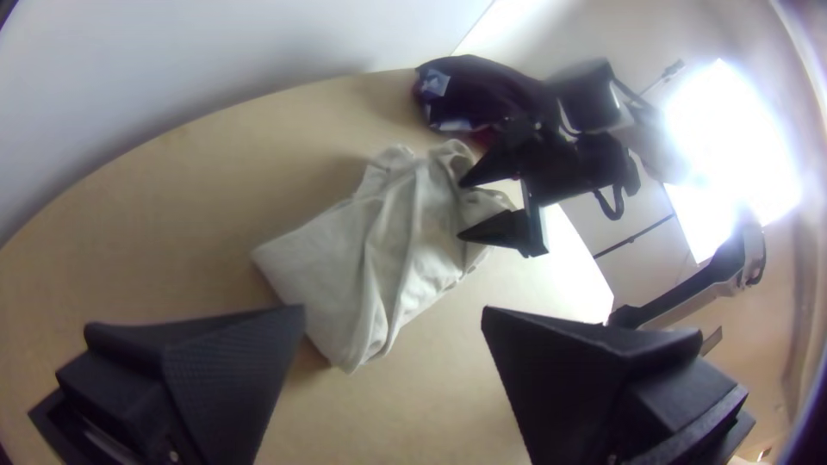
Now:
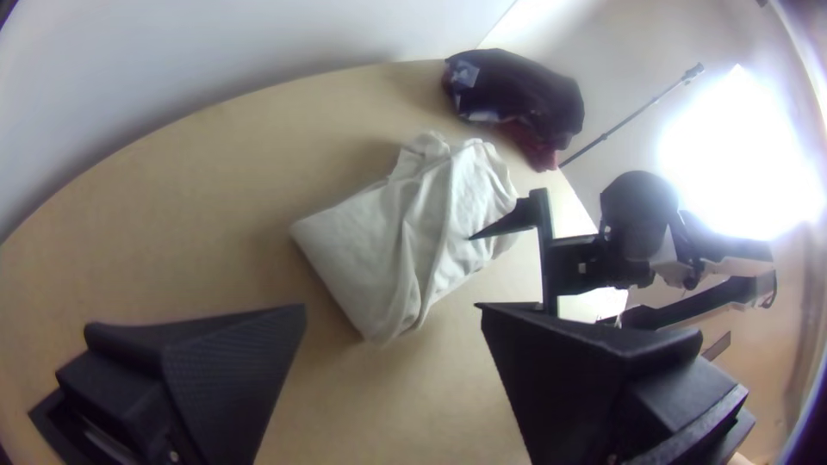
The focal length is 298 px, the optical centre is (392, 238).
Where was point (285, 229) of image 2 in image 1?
[247, 255]
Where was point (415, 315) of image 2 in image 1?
[382, 340]
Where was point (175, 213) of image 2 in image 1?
[141, 241]
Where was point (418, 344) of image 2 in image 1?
[390, 367]
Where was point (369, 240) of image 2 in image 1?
[330, 264]
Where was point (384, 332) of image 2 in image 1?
[351, 359]
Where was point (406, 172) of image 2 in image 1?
[371, 189]
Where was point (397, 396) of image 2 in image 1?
[370, 420]
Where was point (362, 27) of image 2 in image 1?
[330, 38]
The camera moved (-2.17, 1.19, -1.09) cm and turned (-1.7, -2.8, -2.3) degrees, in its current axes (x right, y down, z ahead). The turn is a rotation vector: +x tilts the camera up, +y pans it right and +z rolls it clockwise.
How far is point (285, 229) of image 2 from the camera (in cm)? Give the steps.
In image 1: (247, 255)
Lens distortion: too large to triangulate
Estimated depth ~ 30.0 cm
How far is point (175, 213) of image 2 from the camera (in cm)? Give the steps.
In image 1: (141, 241)
Lens distortion: too large to triangulate
Estimated depth ~ 25.0 cm
